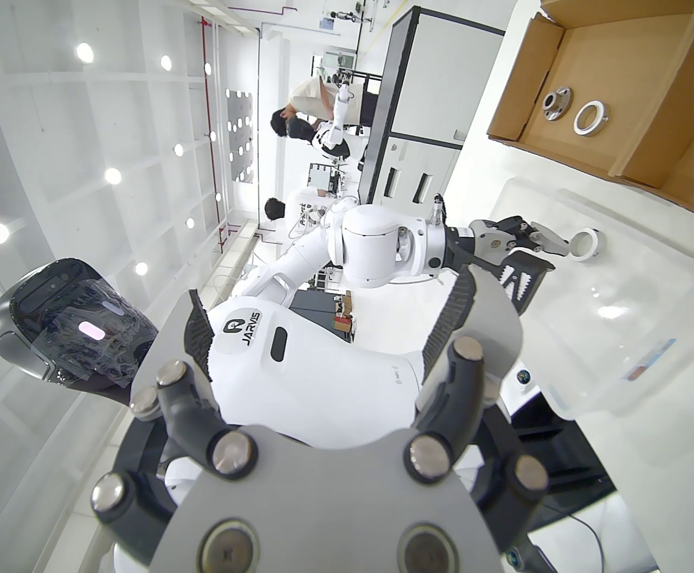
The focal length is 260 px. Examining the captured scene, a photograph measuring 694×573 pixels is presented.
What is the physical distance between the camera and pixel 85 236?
3.27m

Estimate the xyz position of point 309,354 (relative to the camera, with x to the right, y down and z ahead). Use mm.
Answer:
(-39, 129, 442)

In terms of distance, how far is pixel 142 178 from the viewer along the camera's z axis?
4.03 m

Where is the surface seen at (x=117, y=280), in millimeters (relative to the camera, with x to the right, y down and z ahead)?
(-3171, 31, 3819)

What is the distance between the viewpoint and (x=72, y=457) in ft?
10.60

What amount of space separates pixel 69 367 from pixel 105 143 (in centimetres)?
442.0

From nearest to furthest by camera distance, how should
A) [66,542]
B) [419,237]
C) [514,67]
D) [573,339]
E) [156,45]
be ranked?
[419,237] → [573,339] → [514,67] → [66,542] → [156,45]

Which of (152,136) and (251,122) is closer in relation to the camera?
(152,136)

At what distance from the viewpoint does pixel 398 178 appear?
1007 mm

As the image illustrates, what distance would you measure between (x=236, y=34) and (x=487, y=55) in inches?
250.08

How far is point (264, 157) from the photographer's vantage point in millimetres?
6059

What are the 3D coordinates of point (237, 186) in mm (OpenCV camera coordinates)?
(-2347, -2260, 6447)

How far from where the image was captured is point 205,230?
19.588 ft

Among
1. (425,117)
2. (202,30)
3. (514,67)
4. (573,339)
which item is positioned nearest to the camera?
(573,339)

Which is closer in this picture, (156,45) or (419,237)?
(419,237)

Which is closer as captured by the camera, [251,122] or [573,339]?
[573,339]

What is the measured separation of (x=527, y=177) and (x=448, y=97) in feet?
1.92

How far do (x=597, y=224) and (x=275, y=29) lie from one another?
677.4 cm

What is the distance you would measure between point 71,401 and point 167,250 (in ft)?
8.69

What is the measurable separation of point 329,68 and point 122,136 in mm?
3977

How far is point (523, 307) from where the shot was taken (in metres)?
0.25

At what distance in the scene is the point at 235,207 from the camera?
668.7cm

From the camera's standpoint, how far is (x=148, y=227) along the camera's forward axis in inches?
169.21
